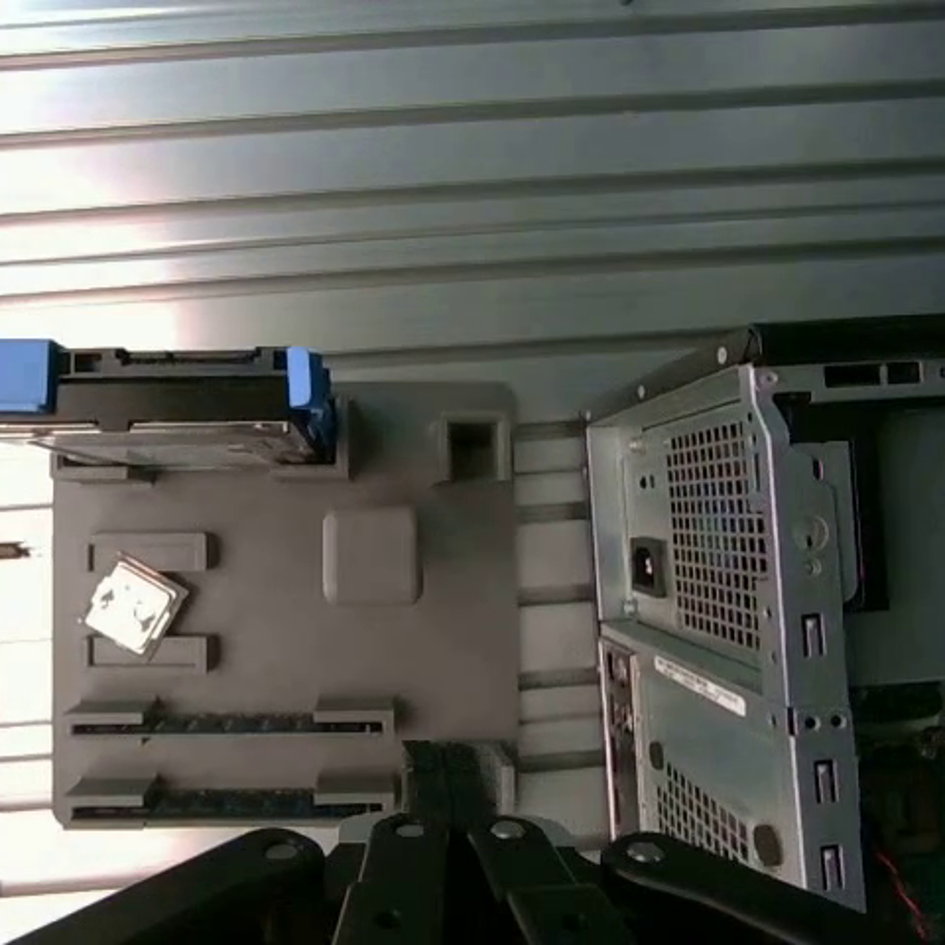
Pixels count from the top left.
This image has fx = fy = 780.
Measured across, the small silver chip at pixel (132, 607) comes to 37 mm.
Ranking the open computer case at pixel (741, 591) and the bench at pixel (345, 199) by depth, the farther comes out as the bench.
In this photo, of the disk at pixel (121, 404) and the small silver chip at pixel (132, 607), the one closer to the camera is the disk.
